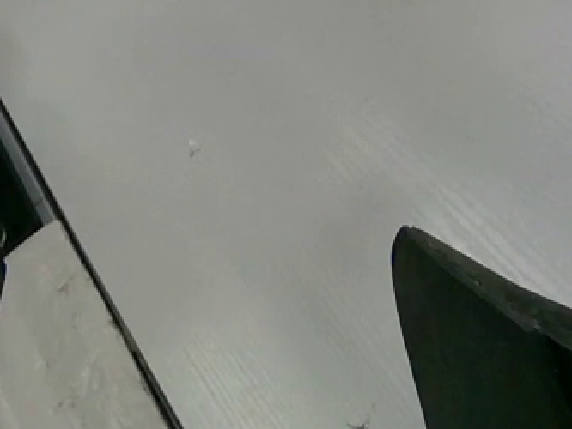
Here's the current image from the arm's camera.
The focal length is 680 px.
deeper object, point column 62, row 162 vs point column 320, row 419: point column 62, row 162
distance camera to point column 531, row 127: 359 mm
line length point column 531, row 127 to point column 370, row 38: 110 mm
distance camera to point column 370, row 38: 410 mm
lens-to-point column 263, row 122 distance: 413 mm
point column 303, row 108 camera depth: 408 mm
